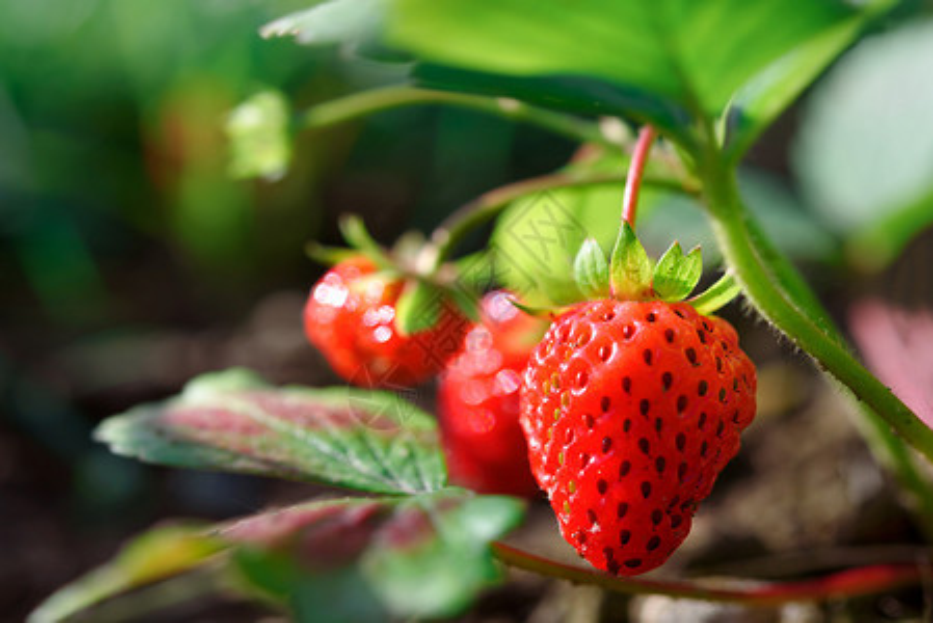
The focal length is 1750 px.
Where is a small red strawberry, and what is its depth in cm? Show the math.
Pixel: (634, 410)
Edge pixels: (618, 572), (626, 227)
Size in the image = √((626 − 618)² + (572 − 227)²) = 345 px
True size ≈ 3.8 cm
Depth = focal length × true size / size in the image = 1750 × 3.8 / 345 = 19.3 cm
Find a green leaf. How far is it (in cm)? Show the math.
Pixel: (287, 432)
Edge pixels: (109, 420), (437, 449)
Size in the image = √((437 − 109)² + (449 − 420)²) = 329 px
True size ≈ 4.2 cm
Depth = focal length × true size / size in the image = 1750 × 4.2 / 329 = 22.3 cm
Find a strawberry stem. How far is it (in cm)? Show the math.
Pixel: (730, 592)
Edge pixels: (493, 551), (921, 580)
Size in the image = √((921 − 493)² + (580 − 551)²) = 429 px
True size ≈ 6.0 cm
Depth = focal length × true size / size in the image = 1750 × 6.0 / 429 = 24.5 cm
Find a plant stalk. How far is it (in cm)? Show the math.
Pixel: (449, 100)
Edge pixels: (300, 113), (616, 146)
Size in the image = √((616 − 300)² + (146 − 113)²) = 318 px
True size ≈ 4.6 cm
Depth = focal length × true size / size in the image = 1750 × 4.6 / 318 = 25.3 cm
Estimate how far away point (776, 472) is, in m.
0.314
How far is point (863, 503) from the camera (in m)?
0.281
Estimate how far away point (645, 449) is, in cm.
18.9
